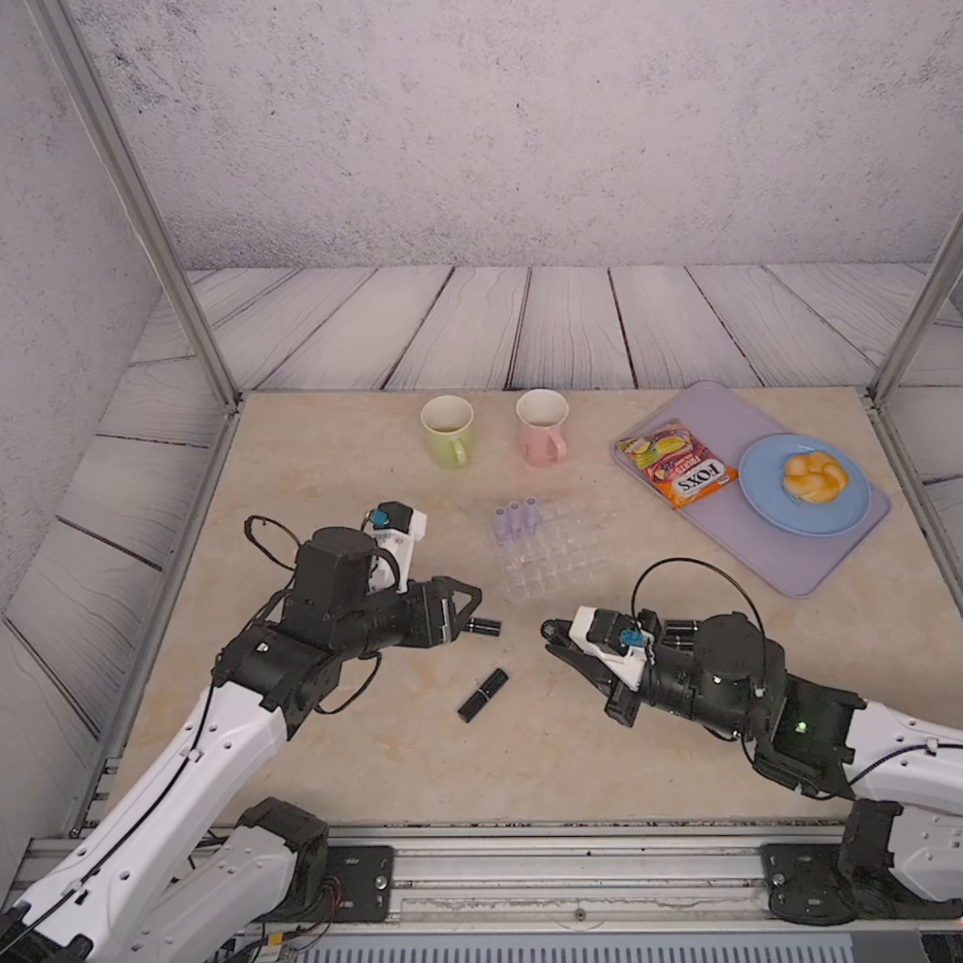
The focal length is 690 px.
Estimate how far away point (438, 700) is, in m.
0.883
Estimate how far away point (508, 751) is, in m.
0.843
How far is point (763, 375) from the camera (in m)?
1.249
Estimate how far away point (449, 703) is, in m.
0.883
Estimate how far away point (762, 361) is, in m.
1.227
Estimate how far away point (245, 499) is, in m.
1.099
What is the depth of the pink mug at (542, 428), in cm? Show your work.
True size ≈ 12.8 cm
Endpoints: (542, 387), (542, 469)
Apparent size = 469 − 387 = 82 px
Distance = focal length × true size / apparent size = 690 × 12.8 / 82 = 107.7 cm
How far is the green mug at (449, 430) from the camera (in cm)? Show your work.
True size ≈ 12.5 cm
Endpoints: (449, 392), (449, 469)
Apparent size = 469 − 392 = 77 px
Distance = focal length × true size / apparent size = 690 × 12.5 / 77 = 112.0 cm
